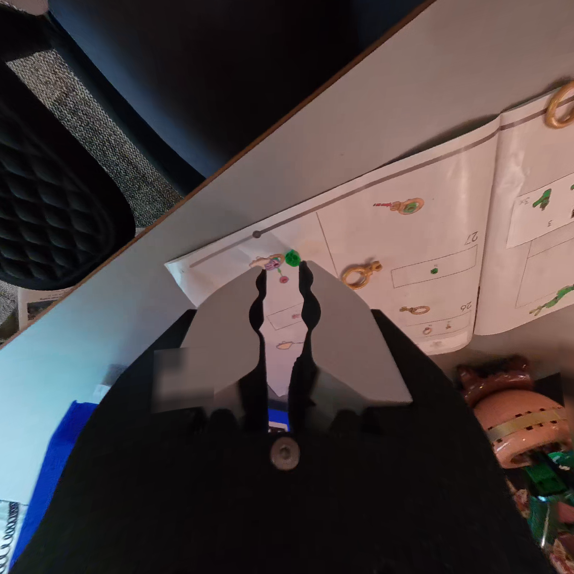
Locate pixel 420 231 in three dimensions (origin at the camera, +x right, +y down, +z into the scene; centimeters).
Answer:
(8.4, -3.4, 15.0)

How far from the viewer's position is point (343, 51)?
19.6 centimetres

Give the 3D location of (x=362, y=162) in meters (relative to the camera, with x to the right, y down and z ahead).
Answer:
(0.039, -0.065, 0.125)

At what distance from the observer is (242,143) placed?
22.1cm

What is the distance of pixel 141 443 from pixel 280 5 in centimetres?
26.6

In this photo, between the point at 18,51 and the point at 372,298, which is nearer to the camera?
the point at 372,298

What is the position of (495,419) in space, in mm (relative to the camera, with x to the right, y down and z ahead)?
(183, 116, 212)

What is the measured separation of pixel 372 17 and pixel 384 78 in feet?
0.406

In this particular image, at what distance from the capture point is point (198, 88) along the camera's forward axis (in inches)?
7.59

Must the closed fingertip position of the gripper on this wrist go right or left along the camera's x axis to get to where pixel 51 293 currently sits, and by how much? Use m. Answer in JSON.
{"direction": "left", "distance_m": 0.465}

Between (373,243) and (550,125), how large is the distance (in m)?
0.098

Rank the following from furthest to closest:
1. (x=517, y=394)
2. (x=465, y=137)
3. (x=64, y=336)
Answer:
(x=517, y=394)
(x=64, y=336)
(x=465, y=137)

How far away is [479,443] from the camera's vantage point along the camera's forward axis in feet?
0.179

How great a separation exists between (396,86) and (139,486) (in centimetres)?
16.1

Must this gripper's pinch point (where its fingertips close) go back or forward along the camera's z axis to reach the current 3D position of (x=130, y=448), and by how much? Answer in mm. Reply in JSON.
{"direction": "back", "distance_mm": 90}

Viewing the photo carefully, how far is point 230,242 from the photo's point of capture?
0.143m

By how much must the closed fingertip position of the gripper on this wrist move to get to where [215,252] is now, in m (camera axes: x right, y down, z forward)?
(-0.042, -0.010, 0.002)

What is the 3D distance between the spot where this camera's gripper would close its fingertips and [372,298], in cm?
7.8

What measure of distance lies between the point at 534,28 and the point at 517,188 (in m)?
0.071

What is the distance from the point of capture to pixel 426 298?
0.184 metres

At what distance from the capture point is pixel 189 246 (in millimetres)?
143

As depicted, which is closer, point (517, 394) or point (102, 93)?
point (517, 394)

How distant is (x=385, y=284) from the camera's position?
174 mm

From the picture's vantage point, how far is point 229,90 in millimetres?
194

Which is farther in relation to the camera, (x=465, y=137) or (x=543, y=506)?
(x=543, y=506)

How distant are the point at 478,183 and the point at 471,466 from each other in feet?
0.479

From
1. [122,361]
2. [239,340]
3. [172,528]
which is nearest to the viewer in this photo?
[172,528]
